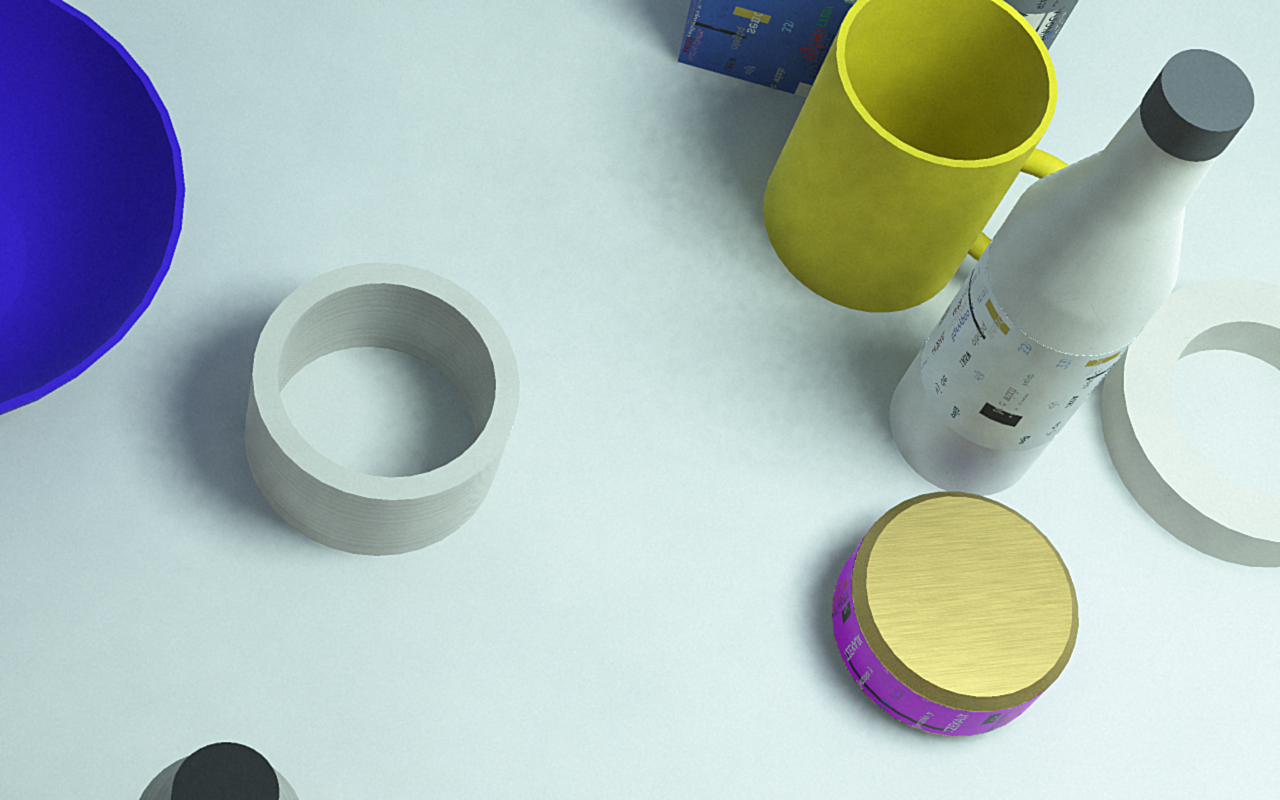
### Camera distance of the bottle at [1065, 286]? Use a full sentence.
The camera sees the bottle at [1065, 286] at a depth of 30.9 in.

### What's the distance between the can at [954, 613] and the bottle at [1065, 286]? Use a full sentence.
Between the can at [954, 613] and the bottle at [1065, 286], the distance is 5.2 in.

### What's the distance to the surface at [873, 273] from the camera position? Use a full sentence.
By my estimate, the surface at [873, 273] is 35.9 in from the camera.

### Checking: how far is the surface at [254, 478] from the mug at [888, 193]? Use a full sentence.
A straight line from the surface at [254, 478] to the mug at [888, 193] would be 9.9 in long.

### depth of the mug at [888, 193]
Use a full sentence.
The distance from the camera to the mug at [888, 193] is 34.2 in.

### How far is the surface at [966, 659] from the surface at [727, 710]? Use a full sentence.
The real-world distance between the surface at [966, 659] and the surface at [727, 710] is approximately 3.4 in.

### What is the distance between the camera and the surface at [932, 463]? Use a full sentence.
The picture puts the surface at [932, 463] at a depth of 35.4 in.

